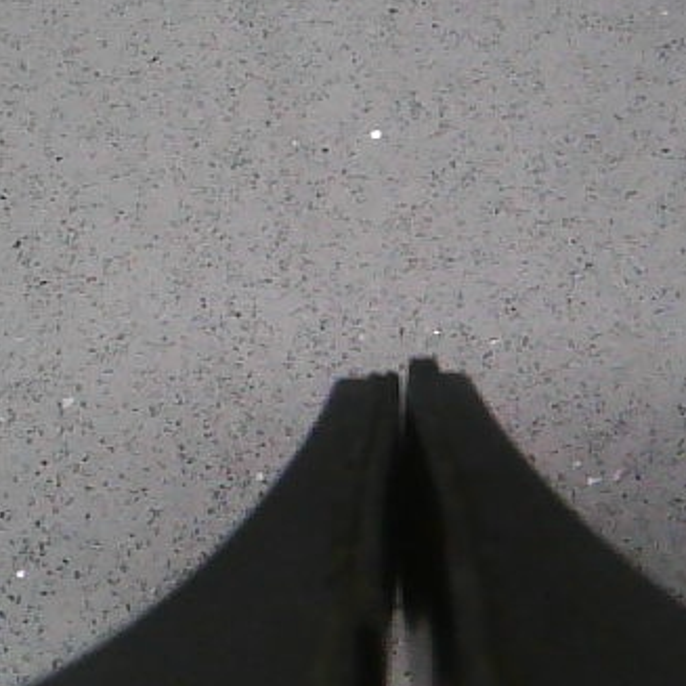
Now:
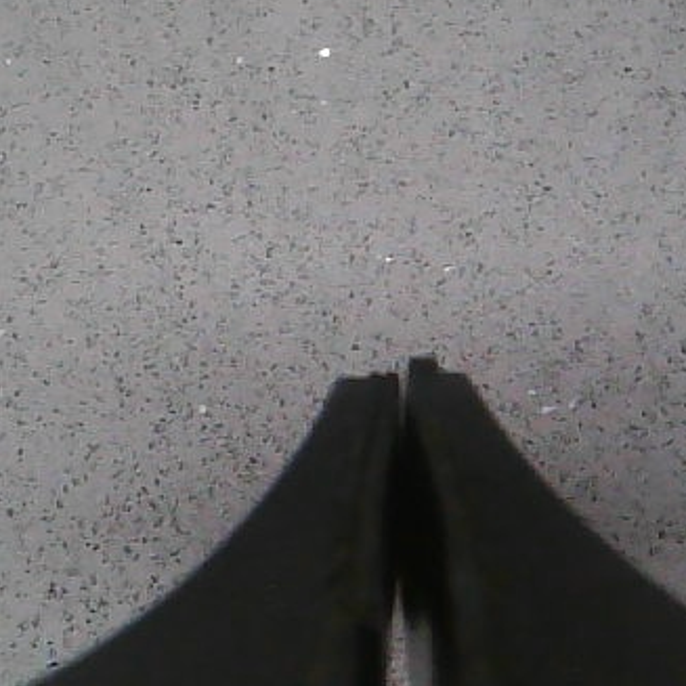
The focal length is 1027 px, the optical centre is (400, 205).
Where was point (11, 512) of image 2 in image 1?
[78, 575]
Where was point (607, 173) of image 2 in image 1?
[647, 249]
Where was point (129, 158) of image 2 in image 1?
[191, 235]
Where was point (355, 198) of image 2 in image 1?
[405, 273]
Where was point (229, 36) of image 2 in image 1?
[286, 119]
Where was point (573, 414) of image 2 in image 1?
[618, 485]
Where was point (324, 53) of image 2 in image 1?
[375, 135]
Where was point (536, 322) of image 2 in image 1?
[580, 394]
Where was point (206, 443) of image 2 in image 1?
hidden
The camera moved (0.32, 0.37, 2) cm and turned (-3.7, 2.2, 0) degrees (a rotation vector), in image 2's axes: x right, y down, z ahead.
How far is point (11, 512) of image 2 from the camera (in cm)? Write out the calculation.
Same point in image 1: (78, 575)
Lens distortion: small
With the camera's turn undone = (78, 575) rotated by (3.7, -2.2, 0) degrees = (41, 506)
Shift in x = 41 - 11 = 30 px
Pixels from centre = 41 - 400 = -359 px
Depth = (focal length * move right - pixels from centre * move ahead) / shift = (1027 * 0.32 - (-359) * 2) / 30 = (328.64 - (-718)) / 30 = 1046.64 / 30 = 34.9 cm
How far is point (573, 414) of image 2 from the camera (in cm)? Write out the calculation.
Same point in image 1: (618, 485)
Lens distortion: small
With the camera's turn undone = (618, 485) rotated by (3.7, -2.2, 0) degrees = (574, 413)
Shift in x = 574 - 573 = 1 px, too small to triangulate
Depth ~ 35.8 cm
